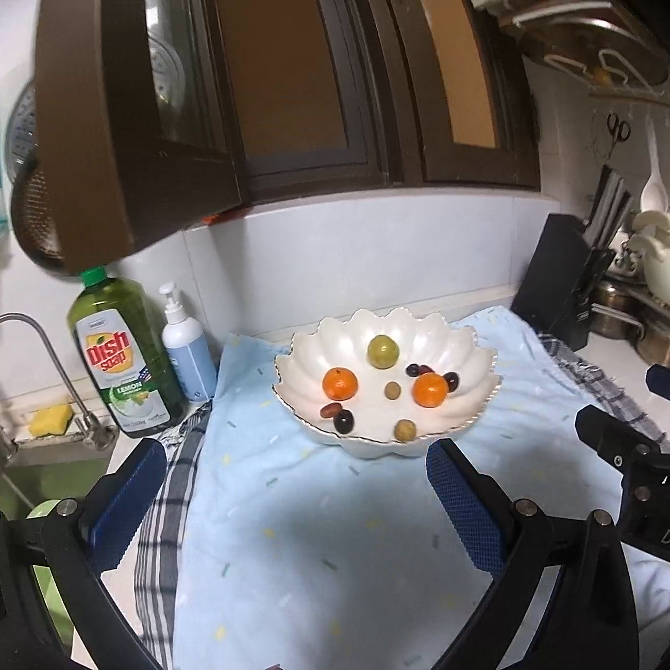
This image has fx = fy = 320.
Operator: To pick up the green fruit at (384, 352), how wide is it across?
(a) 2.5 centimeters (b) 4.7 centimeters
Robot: b
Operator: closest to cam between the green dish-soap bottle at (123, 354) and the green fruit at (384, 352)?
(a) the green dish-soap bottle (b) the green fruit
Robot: a
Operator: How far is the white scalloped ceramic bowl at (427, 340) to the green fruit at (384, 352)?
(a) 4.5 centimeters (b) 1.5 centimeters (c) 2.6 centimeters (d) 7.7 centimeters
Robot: d
